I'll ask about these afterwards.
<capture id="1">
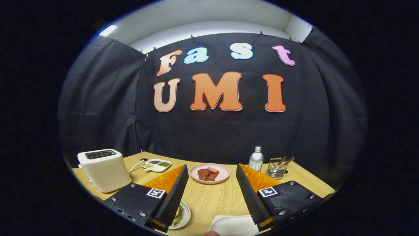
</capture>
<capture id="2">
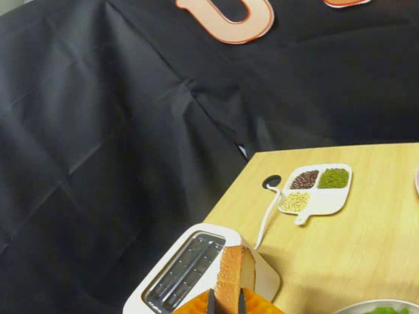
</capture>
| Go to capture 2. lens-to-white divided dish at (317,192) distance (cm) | 50.2 |
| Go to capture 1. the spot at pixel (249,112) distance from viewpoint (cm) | 68.9 |
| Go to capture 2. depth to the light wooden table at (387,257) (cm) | 29.0 |
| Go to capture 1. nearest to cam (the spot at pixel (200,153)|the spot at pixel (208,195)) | spot at pixel (208,195) |
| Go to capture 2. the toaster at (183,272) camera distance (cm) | 30.6 |
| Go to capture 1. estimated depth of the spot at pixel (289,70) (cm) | 57.7 |
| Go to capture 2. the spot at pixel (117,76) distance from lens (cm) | 97.2 |
